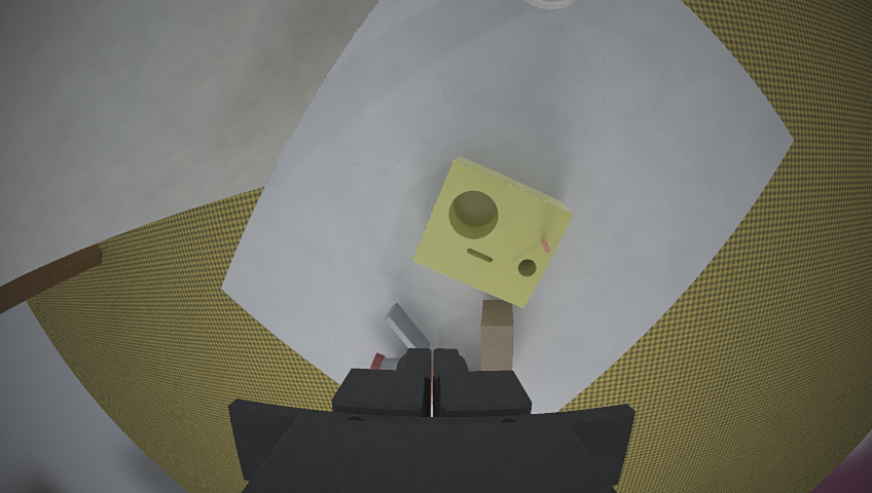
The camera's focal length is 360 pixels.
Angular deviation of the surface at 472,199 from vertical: 90 degrees
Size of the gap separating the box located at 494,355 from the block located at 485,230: 0.026 m
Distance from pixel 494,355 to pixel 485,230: 0.158 m
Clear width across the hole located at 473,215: 0.053 m
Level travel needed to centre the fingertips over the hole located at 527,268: 0.081 m
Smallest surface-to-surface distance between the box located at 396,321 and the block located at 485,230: 0.101 m
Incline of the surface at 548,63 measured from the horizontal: 0 degrees
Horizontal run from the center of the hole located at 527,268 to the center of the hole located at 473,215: 0.084 m
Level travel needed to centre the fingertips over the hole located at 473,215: 0.004 m
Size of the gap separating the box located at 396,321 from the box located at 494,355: 0.079 m
